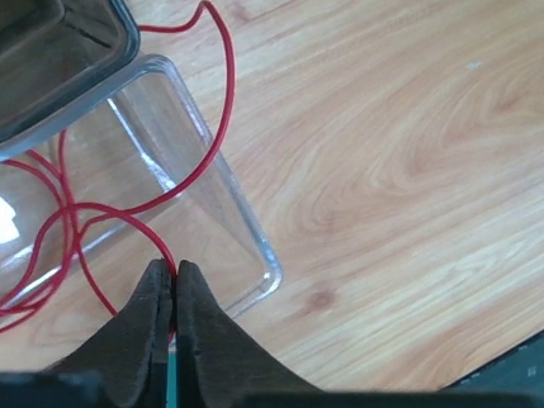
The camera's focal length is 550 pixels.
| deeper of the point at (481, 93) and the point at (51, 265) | The point at (481, 93). |
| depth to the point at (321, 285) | 11 in. |
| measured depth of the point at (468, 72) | 10 in. |
